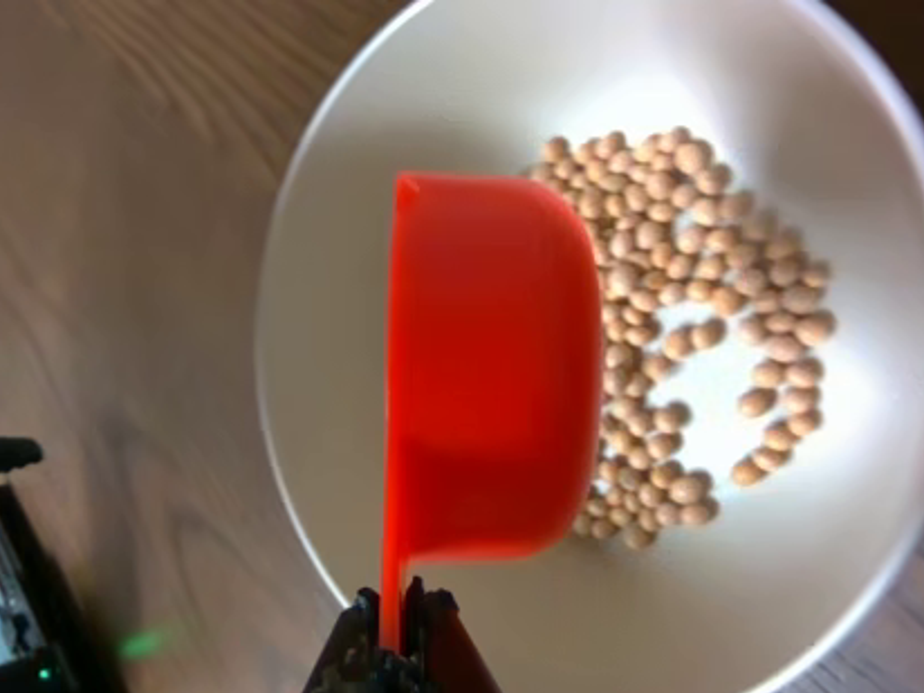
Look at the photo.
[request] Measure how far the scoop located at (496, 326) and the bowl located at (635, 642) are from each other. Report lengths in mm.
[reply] 111
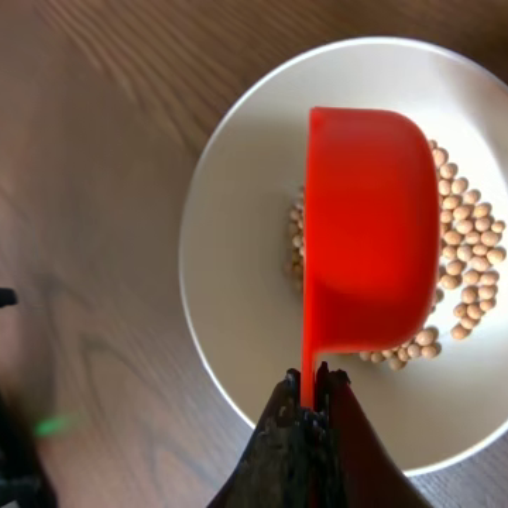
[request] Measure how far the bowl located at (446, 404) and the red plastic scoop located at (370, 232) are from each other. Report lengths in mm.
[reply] 125
